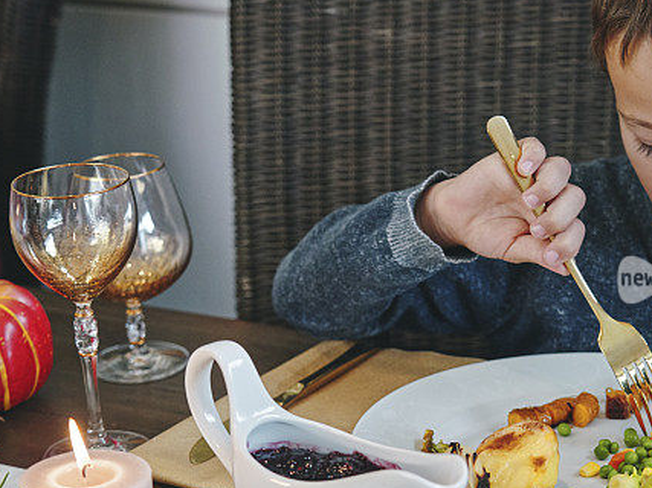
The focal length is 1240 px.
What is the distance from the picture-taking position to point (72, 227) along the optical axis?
3.25ft

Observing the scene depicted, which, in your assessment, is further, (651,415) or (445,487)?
(651,415)

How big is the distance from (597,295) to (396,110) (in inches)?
15.2

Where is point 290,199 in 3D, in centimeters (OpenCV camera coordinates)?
(-5, -6, 168)

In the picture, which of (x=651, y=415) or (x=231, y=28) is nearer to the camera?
(x=651, y=415)

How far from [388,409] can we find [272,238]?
2.09 feet

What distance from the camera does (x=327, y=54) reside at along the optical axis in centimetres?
163

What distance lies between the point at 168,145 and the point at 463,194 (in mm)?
1552

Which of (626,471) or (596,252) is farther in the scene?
(596,252)

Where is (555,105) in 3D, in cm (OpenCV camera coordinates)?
(29, -17, 155)

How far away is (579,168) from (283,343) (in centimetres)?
43

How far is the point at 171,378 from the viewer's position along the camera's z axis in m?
1.22

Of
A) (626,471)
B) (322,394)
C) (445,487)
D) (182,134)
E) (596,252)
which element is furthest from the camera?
(182,134)

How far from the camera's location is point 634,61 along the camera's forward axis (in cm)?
118

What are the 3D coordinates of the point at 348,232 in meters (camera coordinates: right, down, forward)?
(0.03, -0.01, 1.36)

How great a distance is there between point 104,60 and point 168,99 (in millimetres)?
185

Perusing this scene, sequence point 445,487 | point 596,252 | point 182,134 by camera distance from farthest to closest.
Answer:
point 182,134 → point 596,252 → point 445,487

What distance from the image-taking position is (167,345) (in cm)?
130

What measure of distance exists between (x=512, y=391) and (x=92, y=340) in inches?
15.0

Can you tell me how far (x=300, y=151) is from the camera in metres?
1.66

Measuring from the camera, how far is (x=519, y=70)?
1.56 meters

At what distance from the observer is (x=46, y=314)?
1303 millimetres

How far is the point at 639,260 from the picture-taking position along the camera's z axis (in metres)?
1.40
